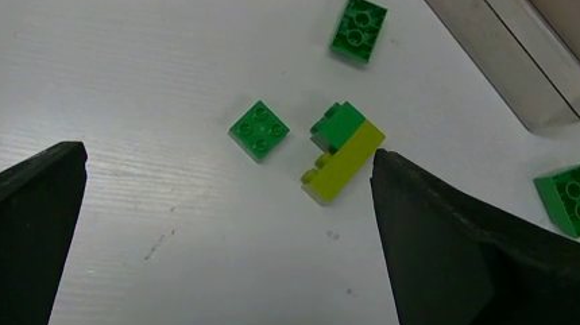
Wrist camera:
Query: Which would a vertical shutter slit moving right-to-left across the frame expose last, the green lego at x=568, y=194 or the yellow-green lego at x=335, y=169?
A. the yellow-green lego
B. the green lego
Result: A
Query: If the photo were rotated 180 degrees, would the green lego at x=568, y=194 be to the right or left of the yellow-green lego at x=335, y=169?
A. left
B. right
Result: A
